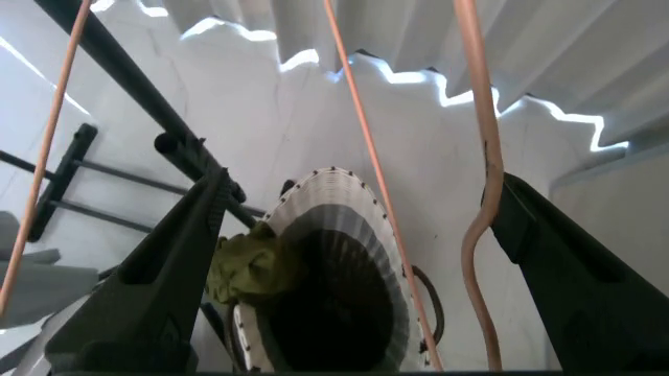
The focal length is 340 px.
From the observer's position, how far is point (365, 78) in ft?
4.125

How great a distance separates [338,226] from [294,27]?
2.202 feet

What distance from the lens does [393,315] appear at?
875mm

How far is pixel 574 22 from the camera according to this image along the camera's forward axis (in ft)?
2.768

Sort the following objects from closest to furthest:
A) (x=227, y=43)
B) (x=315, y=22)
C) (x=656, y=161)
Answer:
(x=656, y=161), (x=315, y=22), (x=227, y=43)

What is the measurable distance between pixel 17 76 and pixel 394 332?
1.562 m

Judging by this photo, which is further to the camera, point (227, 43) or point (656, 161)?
point (227, 43)

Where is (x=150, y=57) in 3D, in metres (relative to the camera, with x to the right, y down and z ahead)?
(-0.674, -0.488, 1.259)

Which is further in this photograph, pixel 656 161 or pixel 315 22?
pixel 315 22

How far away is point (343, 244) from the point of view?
945 mm

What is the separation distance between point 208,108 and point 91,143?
1.369 feet

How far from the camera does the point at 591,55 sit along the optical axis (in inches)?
37.07

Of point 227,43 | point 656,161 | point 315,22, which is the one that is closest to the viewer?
point 656,161

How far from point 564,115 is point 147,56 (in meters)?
1.565

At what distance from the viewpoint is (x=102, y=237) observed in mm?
1078

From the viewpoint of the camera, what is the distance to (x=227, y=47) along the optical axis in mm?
1274

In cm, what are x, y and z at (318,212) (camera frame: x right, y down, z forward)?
(-3.0, 5.9, 82.8)

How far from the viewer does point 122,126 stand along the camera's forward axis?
1187 mm

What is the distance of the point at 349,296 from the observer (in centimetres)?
95.1

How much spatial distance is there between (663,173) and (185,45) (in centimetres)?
152.1

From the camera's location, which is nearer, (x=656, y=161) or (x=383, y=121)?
(x=656, y=161)

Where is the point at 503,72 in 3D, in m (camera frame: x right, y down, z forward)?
(0.563, -0.378, 1.095)

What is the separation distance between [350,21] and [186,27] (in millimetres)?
650
